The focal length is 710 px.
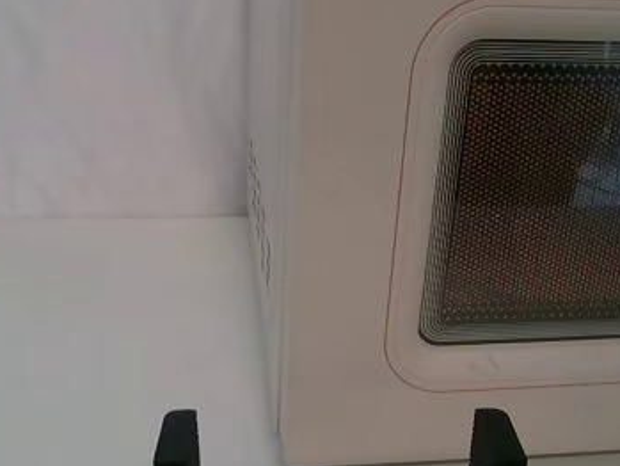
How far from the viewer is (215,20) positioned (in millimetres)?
500

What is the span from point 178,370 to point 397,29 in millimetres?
246

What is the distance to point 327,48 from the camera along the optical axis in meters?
0.23

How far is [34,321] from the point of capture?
42.8 cm

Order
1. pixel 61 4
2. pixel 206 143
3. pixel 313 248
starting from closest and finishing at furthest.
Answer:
pixel 313 248
pixel 61 4
pixel 206 143

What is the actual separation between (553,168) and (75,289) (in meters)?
0.32

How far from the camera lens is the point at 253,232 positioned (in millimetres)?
507

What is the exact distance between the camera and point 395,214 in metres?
0.26

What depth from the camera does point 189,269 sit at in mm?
496

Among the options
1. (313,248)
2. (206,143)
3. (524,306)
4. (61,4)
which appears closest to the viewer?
(313,248)

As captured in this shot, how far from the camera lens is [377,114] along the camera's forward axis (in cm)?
24.1

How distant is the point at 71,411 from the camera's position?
0.36 m

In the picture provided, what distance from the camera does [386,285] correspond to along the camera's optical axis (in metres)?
0.28

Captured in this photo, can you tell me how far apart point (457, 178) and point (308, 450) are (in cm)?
14.0

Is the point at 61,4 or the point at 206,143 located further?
the point at 206,143

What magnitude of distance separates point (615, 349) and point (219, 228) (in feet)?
1.04

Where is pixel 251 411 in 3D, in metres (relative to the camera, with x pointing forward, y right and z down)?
(0.377, -0.031, 0.094)

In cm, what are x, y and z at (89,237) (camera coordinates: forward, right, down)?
(52.3, -16.4, 0.3)

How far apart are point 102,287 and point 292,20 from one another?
0.965 feet

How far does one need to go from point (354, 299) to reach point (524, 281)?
0.237 ft

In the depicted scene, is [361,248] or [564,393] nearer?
[361,248]

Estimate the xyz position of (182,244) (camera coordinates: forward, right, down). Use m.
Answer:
(0.526, -0.095, 0.008)

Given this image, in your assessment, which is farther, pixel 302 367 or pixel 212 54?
pixel 212 54
